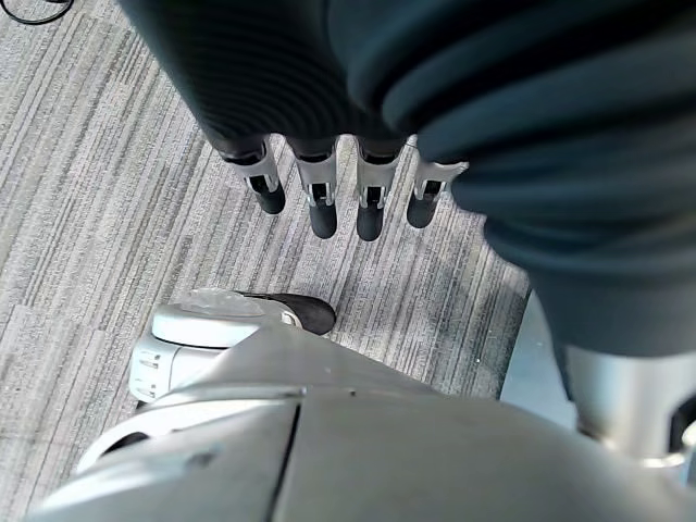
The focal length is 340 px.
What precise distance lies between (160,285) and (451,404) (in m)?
0.548

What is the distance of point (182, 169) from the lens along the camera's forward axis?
0.535 metres

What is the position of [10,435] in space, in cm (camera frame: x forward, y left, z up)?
(49.1, 50.7, -22.7)

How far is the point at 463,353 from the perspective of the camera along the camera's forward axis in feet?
1.939

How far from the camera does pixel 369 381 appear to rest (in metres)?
0.121

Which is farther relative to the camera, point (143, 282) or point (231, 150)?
point (143, 282)

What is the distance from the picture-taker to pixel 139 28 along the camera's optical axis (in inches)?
2.47

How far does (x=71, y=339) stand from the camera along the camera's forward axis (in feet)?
1.666

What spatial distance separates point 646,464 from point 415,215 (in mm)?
143

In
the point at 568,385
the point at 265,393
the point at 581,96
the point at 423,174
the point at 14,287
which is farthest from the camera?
the point at 14,287

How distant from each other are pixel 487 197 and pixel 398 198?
0.535 meters

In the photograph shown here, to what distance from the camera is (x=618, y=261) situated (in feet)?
0.175

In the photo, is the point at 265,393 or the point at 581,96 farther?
the point at 265,393

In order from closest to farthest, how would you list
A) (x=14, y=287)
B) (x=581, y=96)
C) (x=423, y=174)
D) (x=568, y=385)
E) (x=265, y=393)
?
(x=581, y=96) < (x=568, y=385) < (x=265, y=393) < (x=423, y=174) < (x=14, y=287)

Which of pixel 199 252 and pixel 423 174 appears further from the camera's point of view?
pixel 199 252

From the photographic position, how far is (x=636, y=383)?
67 mm

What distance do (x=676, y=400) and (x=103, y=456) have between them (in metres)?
0.127

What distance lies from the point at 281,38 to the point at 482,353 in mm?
596

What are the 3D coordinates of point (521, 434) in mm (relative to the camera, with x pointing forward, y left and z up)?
(78, -38, -35)

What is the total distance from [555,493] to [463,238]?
56.4 centimetres

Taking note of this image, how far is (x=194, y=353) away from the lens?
0.206 metres

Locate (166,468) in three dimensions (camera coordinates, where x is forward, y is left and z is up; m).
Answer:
(0.070, 0.039, -0.039)

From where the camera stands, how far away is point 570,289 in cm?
6.0
